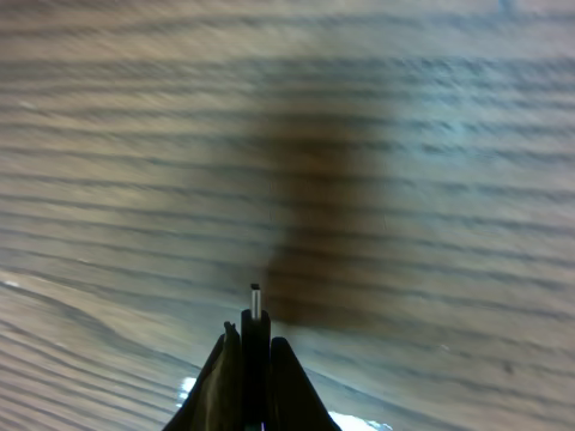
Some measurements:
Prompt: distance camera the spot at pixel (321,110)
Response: 103mm.

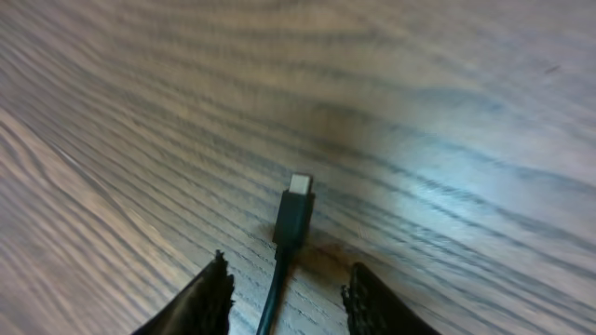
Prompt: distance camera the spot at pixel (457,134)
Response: 109mm.

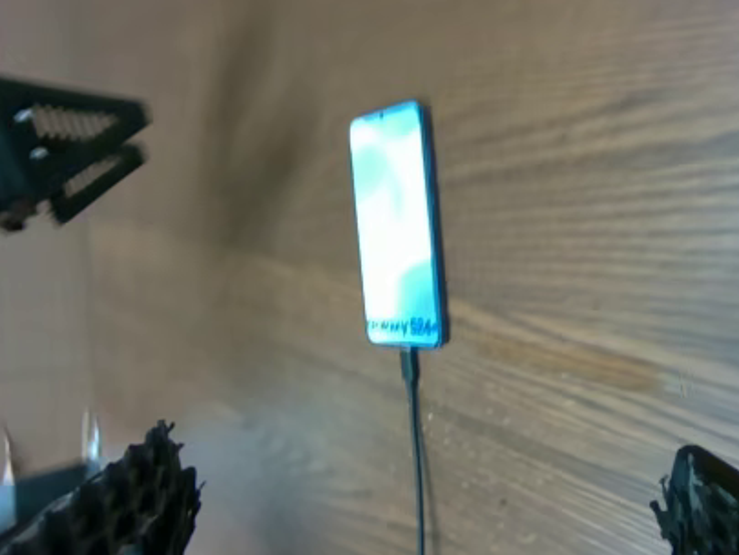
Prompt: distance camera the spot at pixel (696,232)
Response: 253mm.

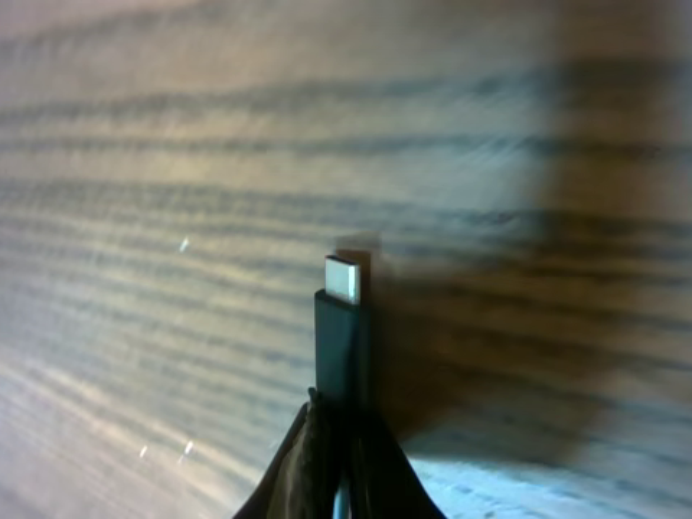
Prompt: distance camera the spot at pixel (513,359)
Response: 79mm.

